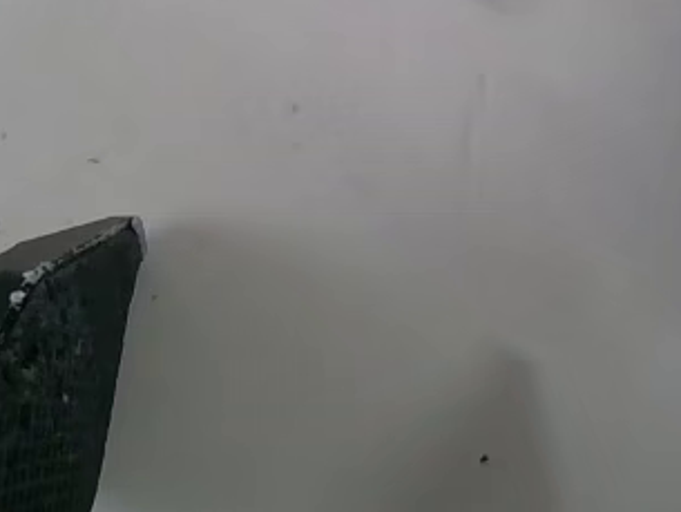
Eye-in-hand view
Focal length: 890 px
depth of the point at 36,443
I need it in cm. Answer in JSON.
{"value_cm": 7.4}

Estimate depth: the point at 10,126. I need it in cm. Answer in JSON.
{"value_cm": 10.2}

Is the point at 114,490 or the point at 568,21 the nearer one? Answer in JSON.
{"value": "point at 114,490"}

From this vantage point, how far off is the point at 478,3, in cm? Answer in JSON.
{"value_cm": 13.7}

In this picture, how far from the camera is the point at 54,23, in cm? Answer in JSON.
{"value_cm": 10.8}

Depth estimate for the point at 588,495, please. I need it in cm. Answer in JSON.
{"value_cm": 11.6}

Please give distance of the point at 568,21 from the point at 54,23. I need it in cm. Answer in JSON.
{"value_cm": 8.2}

